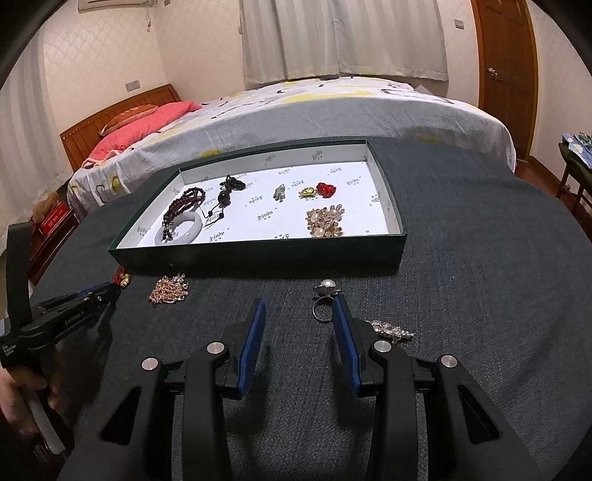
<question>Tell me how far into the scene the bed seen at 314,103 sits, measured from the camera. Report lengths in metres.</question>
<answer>It's roughly 0.450 meters from the lens.</answer>
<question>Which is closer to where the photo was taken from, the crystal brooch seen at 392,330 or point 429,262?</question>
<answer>The crystal brooch seen at 392,330, by the look of it.</answer>
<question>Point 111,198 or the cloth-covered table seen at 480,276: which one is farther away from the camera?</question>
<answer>Point 111,198, it's more distant.</answer>
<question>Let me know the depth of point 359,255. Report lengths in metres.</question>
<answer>Roughly 0.168 meters from the viewpoint.</answer>
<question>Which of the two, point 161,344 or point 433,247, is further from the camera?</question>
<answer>Point 433,247, it's more distant.</answer>
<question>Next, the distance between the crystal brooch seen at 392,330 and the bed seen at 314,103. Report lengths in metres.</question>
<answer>Best guess: 0.505 meters.</answer>
